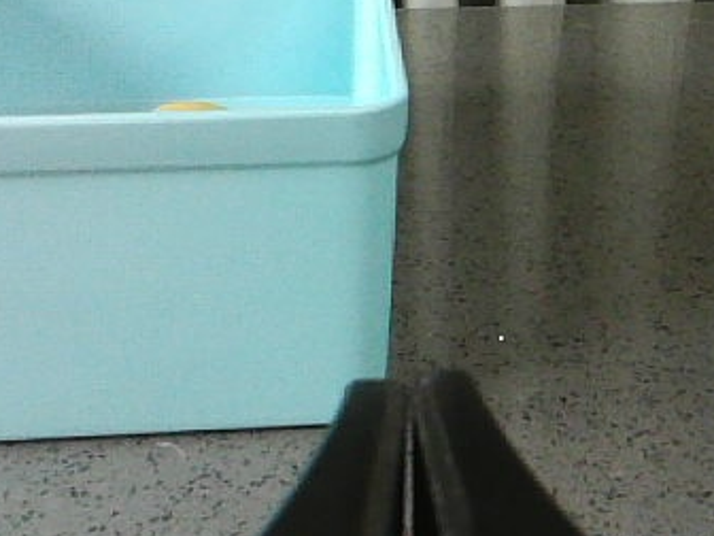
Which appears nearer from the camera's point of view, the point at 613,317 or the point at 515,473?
the point at 515,473

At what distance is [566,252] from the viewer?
41.3 centimetres

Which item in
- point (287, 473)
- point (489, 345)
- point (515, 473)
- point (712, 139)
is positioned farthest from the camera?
point (712, 139)

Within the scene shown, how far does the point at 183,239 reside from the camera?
0.28 meters

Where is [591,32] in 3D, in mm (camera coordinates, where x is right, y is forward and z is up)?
(158, 683, 158)

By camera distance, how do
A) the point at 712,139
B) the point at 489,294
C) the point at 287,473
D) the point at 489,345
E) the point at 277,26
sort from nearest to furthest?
the point at 287,473, the point at 489,345, the point at 489,294, the point at 712,139, the point at 277,26

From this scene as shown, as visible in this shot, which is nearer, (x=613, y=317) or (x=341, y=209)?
(x=341, y=209)

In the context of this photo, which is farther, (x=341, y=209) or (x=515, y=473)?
(x=341, y=209)

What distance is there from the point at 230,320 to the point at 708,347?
0.16 metres

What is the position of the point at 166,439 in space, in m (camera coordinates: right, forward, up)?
(-0.056, 0.319, -0.050)

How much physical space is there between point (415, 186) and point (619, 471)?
0.21 m

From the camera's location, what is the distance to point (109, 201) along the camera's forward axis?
0.27 meters

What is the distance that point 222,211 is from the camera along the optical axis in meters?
0.27

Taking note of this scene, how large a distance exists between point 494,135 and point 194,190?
289 millimetres

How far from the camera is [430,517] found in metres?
0.10

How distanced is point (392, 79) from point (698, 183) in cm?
23.6

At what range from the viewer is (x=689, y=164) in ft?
1.58

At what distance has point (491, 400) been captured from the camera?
1.083ft

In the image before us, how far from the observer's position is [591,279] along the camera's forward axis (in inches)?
15.48

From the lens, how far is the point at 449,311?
378 mm

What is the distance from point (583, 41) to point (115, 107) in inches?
11.79

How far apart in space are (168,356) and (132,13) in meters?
0.31

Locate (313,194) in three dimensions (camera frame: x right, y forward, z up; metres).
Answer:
(-0.011, 0.270, 0.019)
